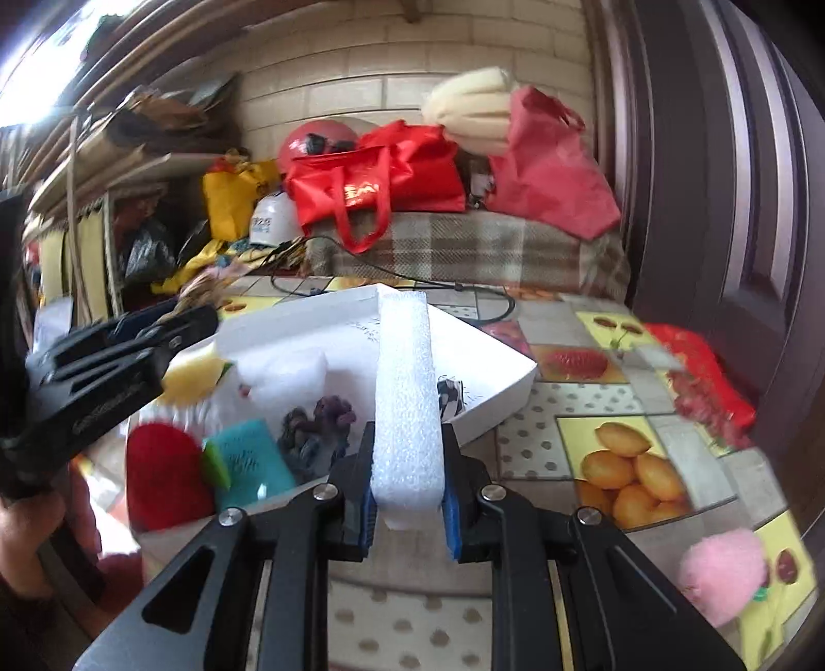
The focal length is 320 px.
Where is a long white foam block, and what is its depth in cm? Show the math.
Location: (405, 398)
Opposite edges: (375, 411), (440, 411)
Apparent span = 440 - 375 = 65 px
Actual span ≈ 2.0 cm
Depth = focal length · actual span / apparent span = 320 · 2.0 / 65 = 9.8 cm
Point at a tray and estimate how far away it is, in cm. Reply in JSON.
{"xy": [506, 393], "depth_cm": 22.1}
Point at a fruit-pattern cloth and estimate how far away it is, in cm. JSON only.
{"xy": [629, 465], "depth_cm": 19.1}
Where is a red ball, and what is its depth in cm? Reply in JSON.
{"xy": [165, 475], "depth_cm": 10.8}
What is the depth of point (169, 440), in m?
0.122
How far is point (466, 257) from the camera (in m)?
0.643
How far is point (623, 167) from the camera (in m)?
0.548
